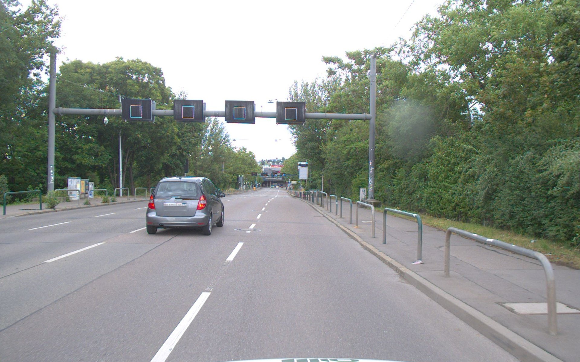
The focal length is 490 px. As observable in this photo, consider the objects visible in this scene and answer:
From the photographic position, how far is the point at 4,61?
26023mm

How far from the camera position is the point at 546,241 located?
1077cm

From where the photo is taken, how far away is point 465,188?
17.8 meters

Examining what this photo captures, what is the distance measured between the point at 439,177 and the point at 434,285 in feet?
45.9

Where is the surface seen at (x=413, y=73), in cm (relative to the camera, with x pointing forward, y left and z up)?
(2515, -611, 514)

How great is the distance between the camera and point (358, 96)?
130 feet

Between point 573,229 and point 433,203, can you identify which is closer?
point 573,229

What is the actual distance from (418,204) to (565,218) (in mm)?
12576

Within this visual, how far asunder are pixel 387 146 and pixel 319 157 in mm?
42103

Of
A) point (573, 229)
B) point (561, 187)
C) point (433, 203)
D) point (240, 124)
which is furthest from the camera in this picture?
point (240, 124)

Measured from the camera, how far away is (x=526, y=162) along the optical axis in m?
12.8

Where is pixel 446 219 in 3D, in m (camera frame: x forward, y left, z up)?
(19.24, -5.96, -1.55)

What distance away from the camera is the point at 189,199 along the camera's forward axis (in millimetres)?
12516

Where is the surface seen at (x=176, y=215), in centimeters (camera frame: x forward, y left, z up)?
(1242, 301, -90)

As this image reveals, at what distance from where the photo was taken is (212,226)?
16.1 m

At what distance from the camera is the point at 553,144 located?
11974mm

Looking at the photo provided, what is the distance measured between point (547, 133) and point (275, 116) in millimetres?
19767

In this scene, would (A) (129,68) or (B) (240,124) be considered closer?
(B) (240,124)

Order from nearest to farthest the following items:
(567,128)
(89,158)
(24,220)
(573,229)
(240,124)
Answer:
(573,229)
(567,128)
(24,220)
(240,124)
(89,158)

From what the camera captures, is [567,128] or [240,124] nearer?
[567,128]

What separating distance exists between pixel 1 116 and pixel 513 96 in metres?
27.3

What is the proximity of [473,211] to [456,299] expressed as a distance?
12.0 meters

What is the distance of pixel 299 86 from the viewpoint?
74245 mm
